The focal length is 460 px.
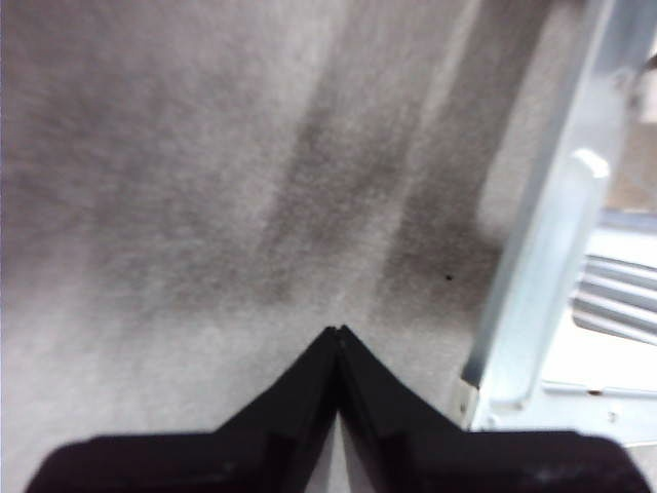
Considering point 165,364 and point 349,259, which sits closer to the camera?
point 165,364

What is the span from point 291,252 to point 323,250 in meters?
0.012

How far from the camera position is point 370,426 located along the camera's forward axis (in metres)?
0.079

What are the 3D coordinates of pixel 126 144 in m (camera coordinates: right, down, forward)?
(-0.050, -0.025, 0.113)

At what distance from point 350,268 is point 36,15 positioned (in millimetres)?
107

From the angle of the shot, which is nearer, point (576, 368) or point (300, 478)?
point (300, 478)

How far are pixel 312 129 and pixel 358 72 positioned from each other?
0.91 inches

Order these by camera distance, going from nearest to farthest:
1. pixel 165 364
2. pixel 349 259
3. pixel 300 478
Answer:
pixel 300 478 → pixel 165 364 → pixel 349 259

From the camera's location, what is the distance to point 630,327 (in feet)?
0.620

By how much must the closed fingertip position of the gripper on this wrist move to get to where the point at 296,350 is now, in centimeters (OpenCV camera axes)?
(-1.4, 0.5, 3.2)

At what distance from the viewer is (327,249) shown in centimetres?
15.2

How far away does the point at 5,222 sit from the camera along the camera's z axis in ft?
0.340

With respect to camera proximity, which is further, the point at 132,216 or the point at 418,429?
the point at 132,216

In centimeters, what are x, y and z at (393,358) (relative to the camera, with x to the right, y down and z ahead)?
(2.2, 4.4, 18.2)

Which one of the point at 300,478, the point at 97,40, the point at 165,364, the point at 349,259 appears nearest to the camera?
the point at 300,478

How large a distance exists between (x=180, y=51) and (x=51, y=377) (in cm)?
8.7

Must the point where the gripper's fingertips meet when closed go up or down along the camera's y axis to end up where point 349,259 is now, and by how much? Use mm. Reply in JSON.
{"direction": "up", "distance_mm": 26}

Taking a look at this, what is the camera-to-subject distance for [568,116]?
4.54 inches

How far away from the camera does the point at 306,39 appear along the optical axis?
131mm

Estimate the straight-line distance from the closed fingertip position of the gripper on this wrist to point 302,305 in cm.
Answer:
3.3

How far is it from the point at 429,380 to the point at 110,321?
0.129 m

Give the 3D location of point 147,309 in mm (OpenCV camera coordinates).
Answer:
(-51, 17, 125)

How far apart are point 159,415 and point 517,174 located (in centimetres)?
15.9

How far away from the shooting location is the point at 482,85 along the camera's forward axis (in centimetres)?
17.0

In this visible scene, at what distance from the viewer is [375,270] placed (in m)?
0.165

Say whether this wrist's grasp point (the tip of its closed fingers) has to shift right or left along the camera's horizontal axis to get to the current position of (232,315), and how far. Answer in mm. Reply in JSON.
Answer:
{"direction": "left", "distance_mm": 32}

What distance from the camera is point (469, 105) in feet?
0.553
